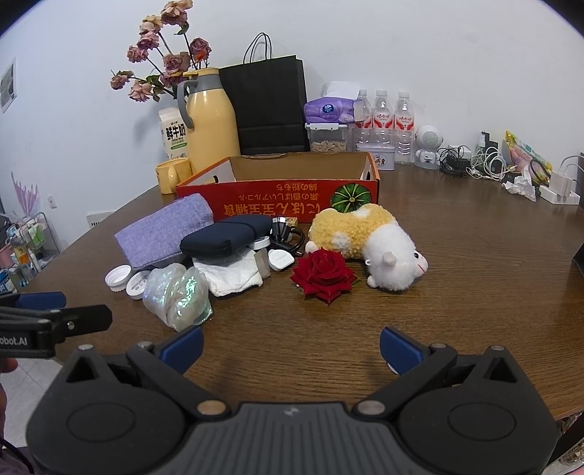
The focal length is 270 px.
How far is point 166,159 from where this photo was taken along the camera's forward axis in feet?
3.01

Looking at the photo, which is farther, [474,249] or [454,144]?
[454,144]

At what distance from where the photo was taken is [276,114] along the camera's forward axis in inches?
26.33

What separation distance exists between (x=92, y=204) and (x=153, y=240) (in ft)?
4.08

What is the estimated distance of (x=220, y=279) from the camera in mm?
279

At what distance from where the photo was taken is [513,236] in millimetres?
342

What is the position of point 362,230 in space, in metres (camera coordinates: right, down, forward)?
(0.076, -0.036, 0.289)

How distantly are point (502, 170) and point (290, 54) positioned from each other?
28.68 inches

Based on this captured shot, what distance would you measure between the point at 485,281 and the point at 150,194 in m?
0.79

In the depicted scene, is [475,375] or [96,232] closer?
[475,375]

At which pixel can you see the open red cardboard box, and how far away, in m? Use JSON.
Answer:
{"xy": [277, 203], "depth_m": 0.404}

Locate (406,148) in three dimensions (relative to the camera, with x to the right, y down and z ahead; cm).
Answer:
(33.5, -34.0, 70.5)

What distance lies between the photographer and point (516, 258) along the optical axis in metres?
0.29

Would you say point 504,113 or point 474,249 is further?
point 504,113

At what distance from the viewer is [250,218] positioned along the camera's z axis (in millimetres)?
357

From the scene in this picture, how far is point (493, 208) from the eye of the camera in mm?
440

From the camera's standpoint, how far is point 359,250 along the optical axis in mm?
297

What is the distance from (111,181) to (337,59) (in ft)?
3.52
